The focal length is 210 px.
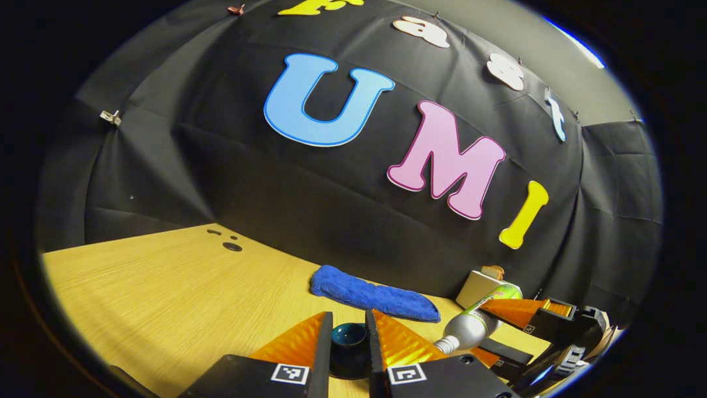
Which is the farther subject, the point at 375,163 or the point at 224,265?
the point at 375,163

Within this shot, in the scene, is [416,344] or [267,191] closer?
[416,344]

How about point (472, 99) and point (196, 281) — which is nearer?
point (196, 281)

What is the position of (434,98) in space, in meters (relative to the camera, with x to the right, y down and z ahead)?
(0.261, -0.379, 0.576)

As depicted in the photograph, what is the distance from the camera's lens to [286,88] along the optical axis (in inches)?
19.80

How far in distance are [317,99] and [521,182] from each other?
0.765m

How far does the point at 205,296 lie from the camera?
0.216 meters

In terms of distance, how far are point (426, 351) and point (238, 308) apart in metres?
0.271

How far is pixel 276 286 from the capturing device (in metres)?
0.355

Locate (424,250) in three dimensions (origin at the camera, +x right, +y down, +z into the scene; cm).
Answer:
(21.5, 17.3, 58.9)

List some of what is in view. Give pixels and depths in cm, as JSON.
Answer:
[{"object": "teacup lid", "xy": [348, 349], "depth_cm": 9.1}, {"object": "blue cloth", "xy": [374, 296], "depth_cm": 41.3}]

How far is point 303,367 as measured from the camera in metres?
0.056

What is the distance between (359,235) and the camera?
575mm

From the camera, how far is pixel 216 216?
0.556 m

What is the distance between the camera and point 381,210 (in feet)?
1.867

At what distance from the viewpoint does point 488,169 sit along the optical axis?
0.589 meters

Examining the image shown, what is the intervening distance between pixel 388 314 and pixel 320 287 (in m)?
0.157

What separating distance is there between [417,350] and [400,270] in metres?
0.555
